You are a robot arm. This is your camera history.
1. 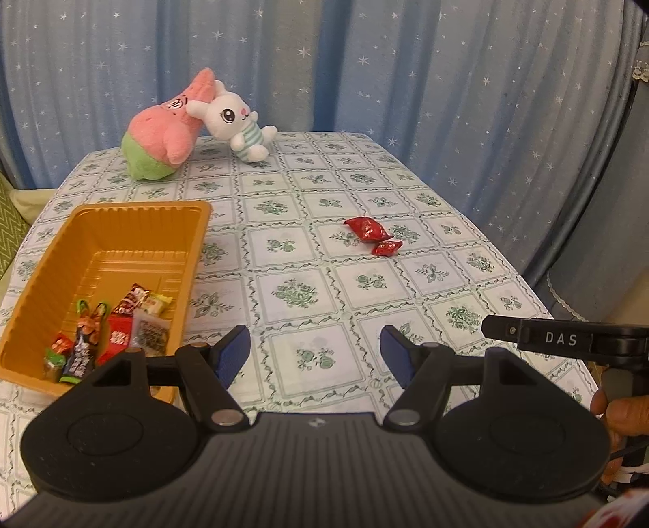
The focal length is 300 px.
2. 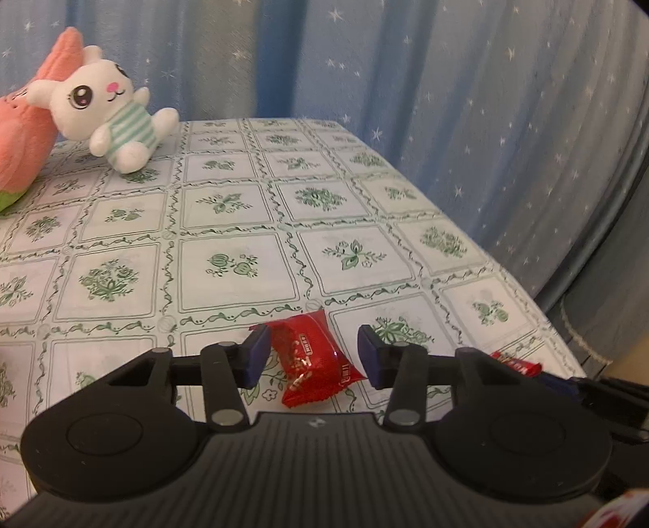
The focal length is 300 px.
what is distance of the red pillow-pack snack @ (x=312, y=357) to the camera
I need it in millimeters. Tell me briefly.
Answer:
Somewhere near 144 millimetres.
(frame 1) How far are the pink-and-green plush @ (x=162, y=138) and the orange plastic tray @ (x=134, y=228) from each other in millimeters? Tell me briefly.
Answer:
Roughly 192 millimetres in a straight line.
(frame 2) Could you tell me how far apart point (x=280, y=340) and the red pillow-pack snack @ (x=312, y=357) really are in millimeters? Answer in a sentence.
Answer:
I get 25 millimetres.
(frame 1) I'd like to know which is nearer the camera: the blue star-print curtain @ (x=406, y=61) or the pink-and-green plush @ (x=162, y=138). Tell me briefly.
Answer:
The pink-and-green plush, I think.
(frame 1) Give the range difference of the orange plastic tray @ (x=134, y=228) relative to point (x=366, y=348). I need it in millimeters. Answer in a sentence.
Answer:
That's about 48 millimetres.
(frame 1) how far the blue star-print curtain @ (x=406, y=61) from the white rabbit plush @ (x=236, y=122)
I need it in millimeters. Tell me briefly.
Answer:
Close to 572 millimetres.
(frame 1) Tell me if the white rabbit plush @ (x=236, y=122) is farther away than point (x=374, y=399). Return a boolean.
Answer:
True
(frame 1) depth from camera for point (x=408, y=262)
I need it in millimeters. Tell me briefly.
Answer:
Estimated at 425 millimetres.
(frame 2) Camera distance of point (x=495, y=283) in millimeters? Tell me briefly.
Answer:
About 260 millimetres.
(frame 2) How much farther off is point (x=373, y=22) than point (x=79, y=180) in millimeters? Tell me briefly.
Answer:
About 155 millimetres further away.
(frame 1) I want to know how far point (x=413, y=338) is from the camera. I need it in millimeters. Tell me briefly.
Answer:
Roughly 326 millimetres.
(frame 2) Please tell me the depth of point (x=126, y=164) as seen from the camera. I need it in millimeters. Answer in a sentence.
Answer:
It's about 279 millimetres away.
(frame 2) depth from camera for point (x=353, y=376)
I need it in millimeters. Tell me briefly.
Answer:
Maybe 149 millimetres.
